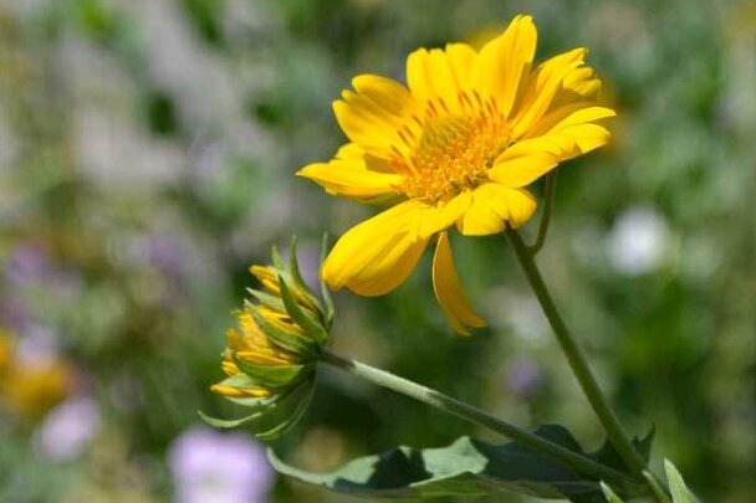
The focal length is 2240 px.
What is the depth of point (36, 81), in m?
0.73
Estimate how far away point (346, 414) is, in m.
0.61
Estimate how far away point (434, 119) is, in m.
0.32
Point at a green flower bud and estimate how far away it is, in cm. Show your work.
Pixel: (274, 349)
Opposite edges: (256, 434), (294, 242)
Span in pixels = sqrt((294 - 256)^2 + (434 - 242)^2) = 196 px
True span: about 2.6 cm
Depth = focal length * true span / span in pixels = 2240 * 2.6 / 196 = 29.7 cm
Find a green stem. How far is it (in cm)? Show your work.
Pixel: (474, 416)
Opposite edges: (325, 354), (631, 486)
Span in pixels = sqrt((631 - 325)^2 + (486 - 354)^2) = 333 px
True span: about 4.3 cm
Depth = focal length * true span / span in pixels = 2240 * 4.3 / 333 = 28.9 cm
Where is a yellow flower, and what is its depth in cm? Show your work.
Pixel: (454, 154)
Opposite edges: (322, 273), (583, 50)
Span in pixels = sqrt((583 - 322)^2 + (273 - 50)^2) = 343 px
True span: about 4.8 cm
Depth = focal length * true span / span in pixels = 2240 * 4.8 / 343 = 31.3 cm
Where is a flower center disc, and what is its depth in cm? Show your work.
Pixel: (454, 153)
Opposite edges: (407, 191), (499, 114)
Span in pixels = sqrt((499 - 407)^2 + (191 - 114)^2) = 120 px
True span: about 1.7 cm
Depth = focal length * true span / span in pixels = 2240 * 1.7 / 120 = 31.7 cm
